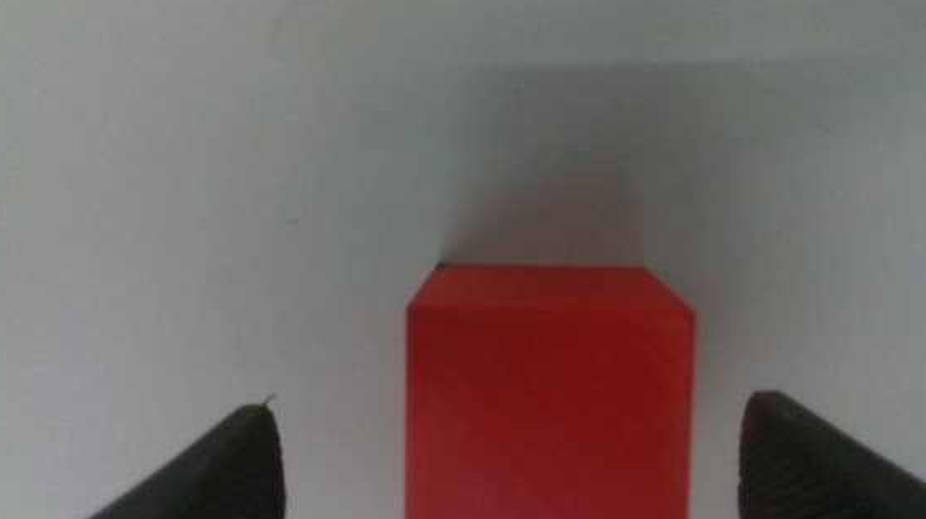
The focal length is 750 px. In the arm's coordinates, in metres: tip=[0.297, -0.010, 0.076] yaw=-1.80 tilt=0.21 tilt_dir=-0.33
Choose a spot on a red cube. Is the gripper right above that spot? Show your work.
Red cube: pixel (546, 413)
Spot straight below the gripper: (505, 426)
Offset right in the picture ≈ 0.008 m
Offset up in the picture ≈ 0.003 m
Picture right, in the arm's axes = (cos(yaw), sin(yaw)) = (cos(-1.80), sin(-1.80)) = (-0.227, -0.974)
Picture up, in the arm's axes = (-sin(yaw), cos(yaw)) = (0.974, -0.227)
Move = offset right × picture right + offset up × picture up = 0.008 × (-0.227, -0.974) + 0.003 × (0.974, -0.227) = (0.001, -0.008) m
New position = tip + move = (0.297, -0.010) + (0.001, -0.008) = (0.298, -0.018) m
Distance to move = √(0.001² + (-0.008)²) = 0.008 m
Lined up (within 0.02 m)? 0.008 < 0.02, so yes
